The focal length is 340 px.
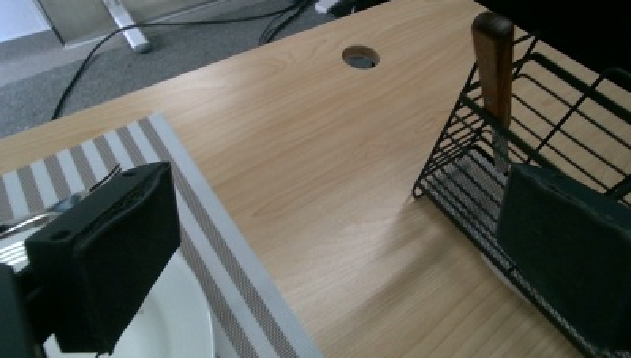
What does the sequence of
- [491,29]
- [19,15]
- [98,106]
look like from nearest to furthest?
[491,29] → [98,106] → [19,15]

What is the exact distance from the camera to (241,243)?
0.950ft

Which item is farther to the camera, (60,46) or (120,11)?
(120,11)

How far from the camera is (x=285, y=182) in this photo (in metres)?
0.33

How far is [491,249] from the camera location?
0.28 metres

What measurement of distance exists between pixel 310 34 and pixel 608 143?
37.9 centimetres

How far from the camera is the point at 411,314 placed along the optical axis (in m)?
0.26

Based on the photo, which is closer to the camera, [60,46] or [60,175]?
[60,175]

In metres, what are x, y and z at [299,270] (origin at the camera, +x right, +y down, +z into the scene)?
(-0.013, 0.074, 0.280)

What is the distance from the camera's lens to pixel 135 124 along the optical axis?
14.16 inches

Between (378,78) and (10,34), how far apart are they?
1648 millimetres

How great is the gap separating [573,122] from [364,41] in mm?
271

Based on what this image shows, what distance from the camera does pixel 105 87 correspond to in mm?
1298

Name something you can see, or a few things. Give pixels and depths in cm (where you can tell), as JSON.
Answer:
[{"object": "basket", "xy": [565, 110]}, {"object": "fork", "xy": [100, 182]}, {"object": "plate", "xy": [177, 327], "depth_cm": 22.2}, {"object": "wooden-handled knife", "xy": [492, 57], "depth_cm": 15.5}]

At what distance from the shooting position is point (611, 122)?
39.5 centimetres

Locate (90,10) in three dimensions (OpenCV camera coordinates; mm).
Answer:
(-1032, -774, 1571)

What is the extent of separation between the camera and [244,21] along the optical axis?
158.2 cm

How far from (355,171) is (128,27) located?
1.54 m
